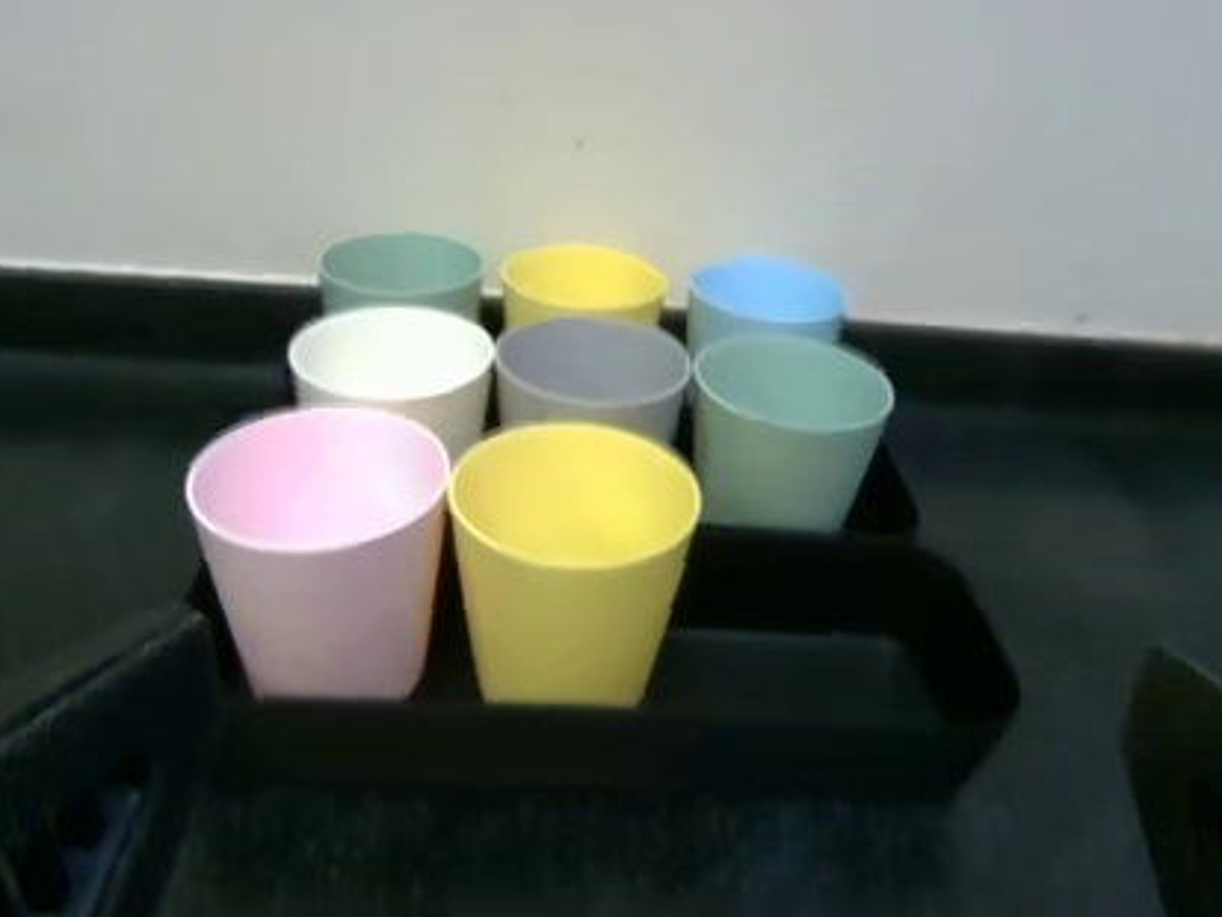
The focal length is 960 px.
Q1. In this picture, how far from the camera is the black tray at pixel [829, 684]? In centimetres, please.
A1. 34.1

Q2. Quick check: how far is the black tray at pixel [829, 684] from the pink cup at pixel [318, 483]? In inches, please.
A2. 7.5

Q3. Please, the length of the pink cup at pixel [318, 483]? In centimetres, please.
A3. 8.8

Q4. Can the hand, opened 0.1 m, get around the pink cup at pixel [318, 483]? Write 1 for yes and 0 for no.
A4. 1

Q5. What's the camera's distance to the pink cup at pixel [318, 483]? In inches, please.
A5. 12.1

